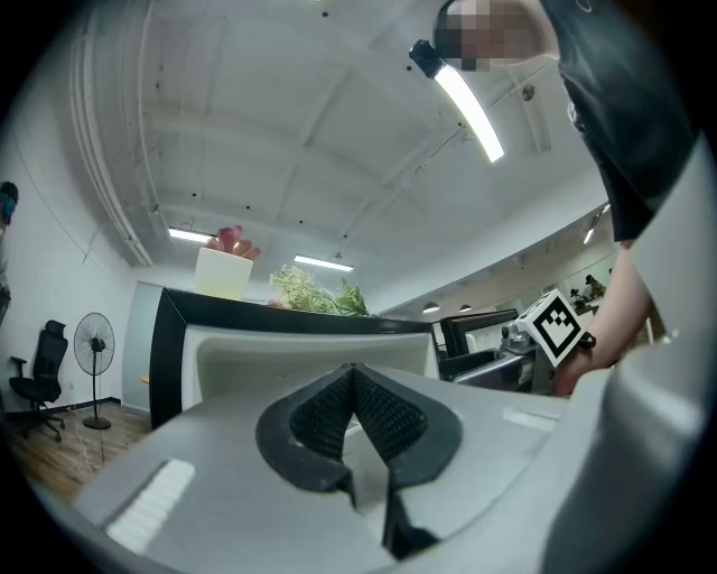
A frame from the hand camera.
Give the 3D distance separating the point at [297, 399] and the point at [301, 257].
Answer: 3336 mm
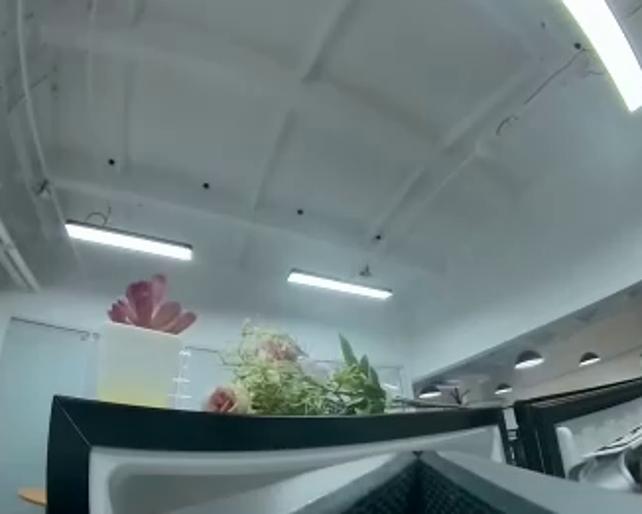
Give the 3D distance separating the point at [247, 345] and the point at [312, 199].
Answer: 3701 mm
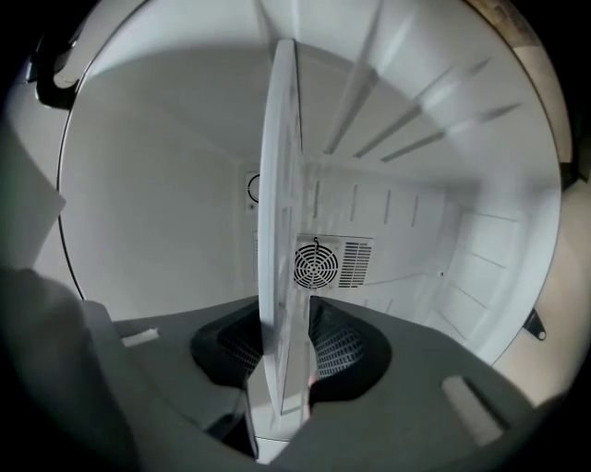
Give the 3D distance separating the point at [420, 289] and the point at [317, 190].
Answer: 304 mm
